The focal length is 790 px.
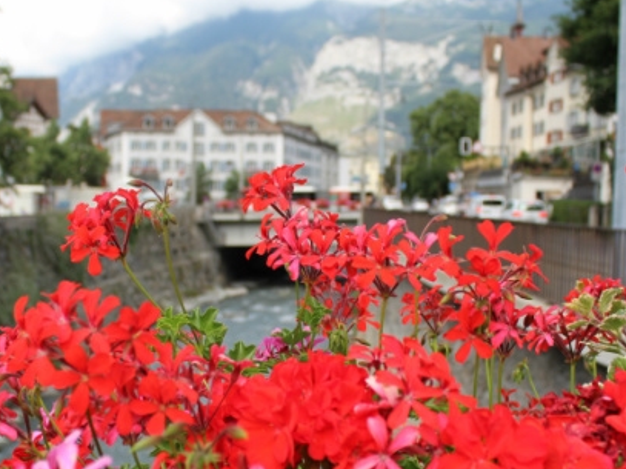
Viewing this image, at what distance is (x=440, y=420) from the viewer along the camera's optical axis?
109cm

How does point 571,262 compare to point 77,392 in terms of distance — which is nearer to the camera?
point 77,392

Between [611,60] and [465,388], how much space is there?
21464 mm

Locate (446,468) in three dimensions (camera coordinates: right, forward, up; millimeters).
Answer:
(174, 1019, -305)

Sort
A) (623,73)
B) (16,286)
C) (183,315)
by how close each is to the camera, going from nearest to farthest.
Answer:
(183,315) → (623,73) → (16,286)

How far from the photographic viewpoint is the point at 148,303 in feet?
3.88

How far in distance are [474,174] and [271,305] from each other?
43.7 metres

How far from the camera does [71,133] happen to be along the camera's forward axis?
73804 millimetres

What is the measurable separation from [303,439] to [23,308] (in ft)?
1.61

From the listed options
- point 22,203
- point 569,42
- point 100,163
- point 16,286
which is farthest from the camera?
point 100,163

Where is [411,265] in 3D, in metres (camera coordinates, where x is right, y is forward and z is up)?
(0.21, 1.65, -0.07)

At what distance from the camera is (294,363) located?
4.08ft

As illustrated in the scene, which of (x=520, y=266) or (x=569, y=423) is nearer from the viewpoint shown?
(x=569, y=423)

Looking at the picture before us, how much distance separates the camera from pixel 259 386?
113 centimetres

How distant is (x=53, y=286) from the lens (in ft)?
77.2

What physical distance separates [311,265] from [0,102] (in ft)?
89.1

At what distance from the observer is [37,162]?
204 feet

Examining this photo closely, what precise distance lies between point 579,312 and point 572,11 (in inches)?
1192

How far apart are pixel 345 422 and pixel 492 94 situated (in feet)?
266

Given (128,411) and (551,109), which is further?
(551,109)

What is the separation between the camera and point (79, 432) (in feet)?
3.46

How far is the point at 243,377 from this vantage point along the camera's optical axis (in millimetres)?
1435

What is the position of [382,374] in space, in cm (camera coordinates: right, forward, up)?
(10, 116, -21)
